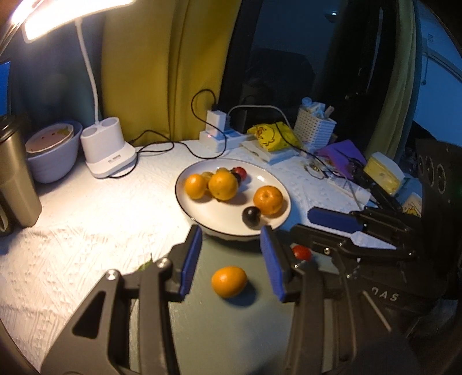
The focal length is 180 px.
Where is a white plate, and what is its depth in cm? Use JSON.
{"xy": [220, 219], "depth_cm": 24.6}
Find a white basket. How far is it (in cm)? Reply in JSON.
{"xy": [313, 130], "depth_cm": 45.6}
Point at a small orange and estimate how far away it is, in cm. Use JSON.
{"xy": [228, 280], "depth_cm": 15.4}
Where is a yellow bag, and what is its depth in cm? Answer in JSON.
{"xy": [267, 133], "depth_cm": 40.3}
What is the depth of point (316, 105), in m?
0.44
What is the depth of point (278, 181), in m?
0.30
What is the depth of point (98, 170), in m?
0.26
